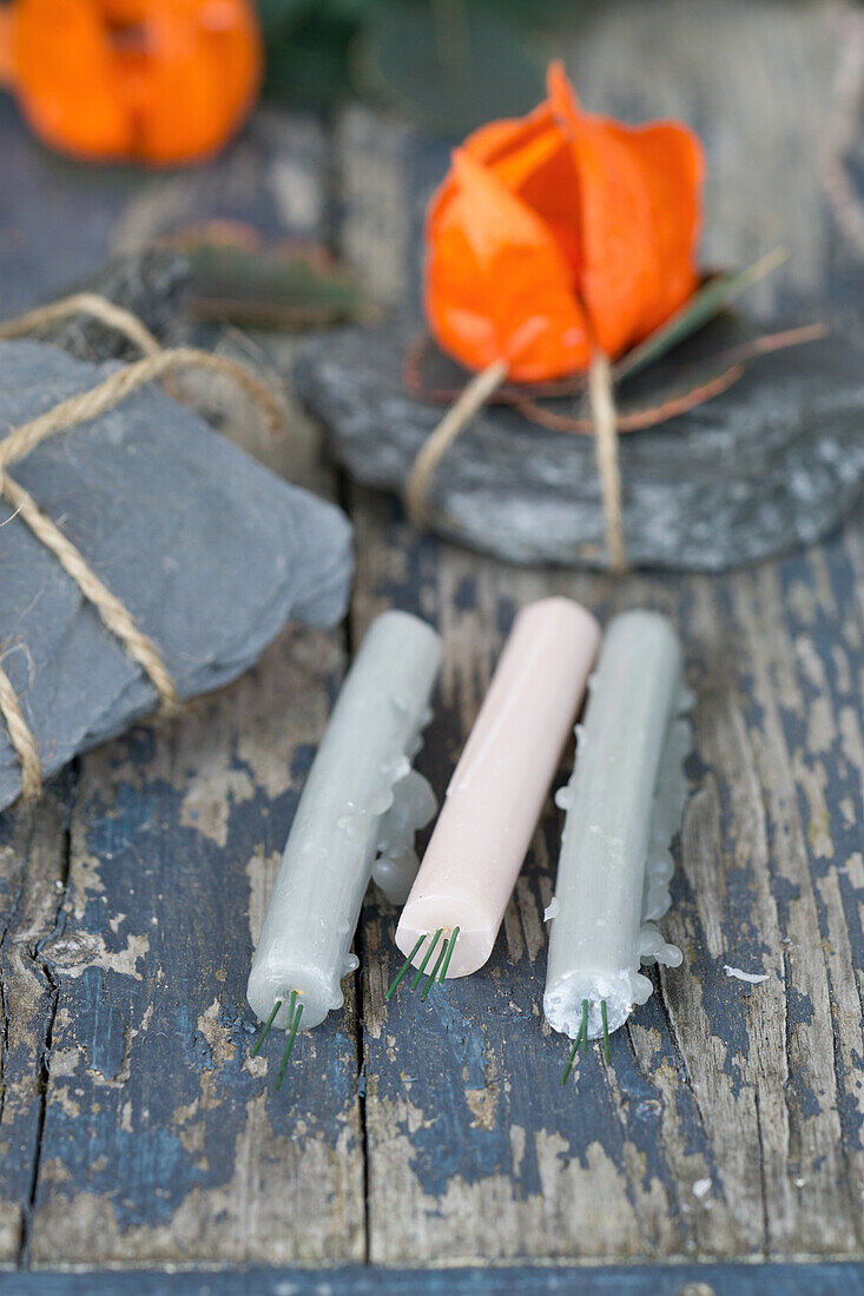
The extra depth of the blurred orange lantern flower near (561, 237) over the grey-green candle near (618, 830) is 0.07 m.
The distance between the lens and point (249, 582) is 0.39 m.
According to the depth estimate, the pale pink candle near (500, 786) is 0.37 m from the camera.
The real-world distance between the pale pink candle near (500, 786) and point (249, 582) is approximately 0.07 m.
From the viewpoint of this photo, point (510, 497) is 0.45 m away.
